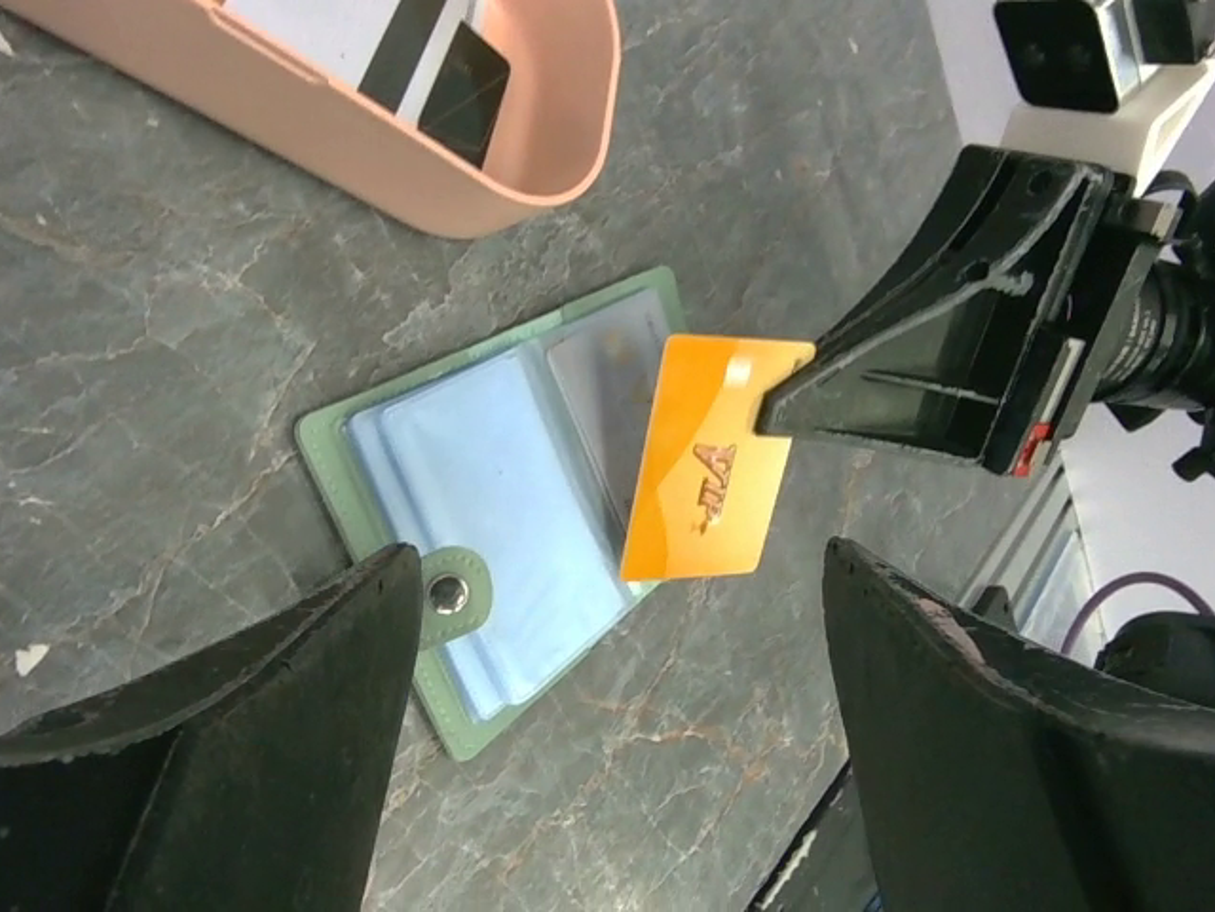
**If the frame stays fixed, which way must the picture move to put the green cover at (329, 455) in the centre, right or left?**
right

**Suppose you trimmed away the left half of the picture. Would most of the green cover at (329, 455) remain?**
no

